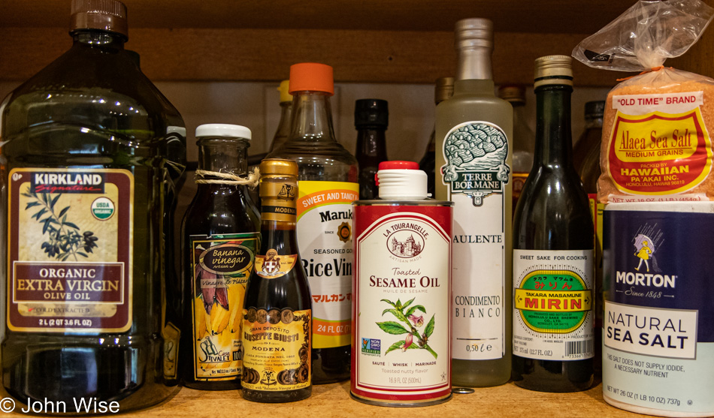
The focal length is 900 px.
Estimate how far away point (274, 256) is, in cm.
72.1
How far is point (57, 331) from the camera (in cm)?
69.4
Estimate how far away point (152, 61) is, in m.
0.964
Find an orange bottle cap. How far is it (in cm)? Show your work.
Pixel: (311, 78)
Edges: (290, 75), (334, 80)
Apparent size = sqrt((334 - 290)^2 + (80 - 75)^2) = 44 px
Real size: about 3.9 cm
Depth = focal length * real size / apparent size = 900 * 3.9 / 44 = 79.8 cm
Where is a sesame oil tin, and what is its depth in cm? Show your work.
Pixel: (402, 302)
Edges: (400, 404), (422, 172)
Apparent size = sqrt((422 - 400)^2 + (404 - 172)^2) = 233 px
Real size: about 18.6 cm
Depth = focal length * real size / apparent size = 900 * 18.6 / 233 = 71.8 cm
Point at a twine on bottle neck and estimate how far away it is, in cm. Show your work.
Pixel: (228, 178)
Edges: (195, 177), (259, 178)
Apparent size = sqrt((259 - 195)^2 + (178 - 177)^2) = 64 px
Real size: about 5.4 cm
Depth = focal length * real size / apparent size = 900 * 5.4 / 64 = 75.9 cm
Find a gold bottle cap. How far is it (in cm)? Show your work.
Pixel: (278, 190)
Edges: (277, 158), (279, 220)
Apparent size = sqrt((279 - 277)^2 + (220 - 158)^2) = 62 px
Real size: about 4.9 cm
Depth = focal length * real size / apparent size = 900 * 4.9 / 62 = 71.1 cm
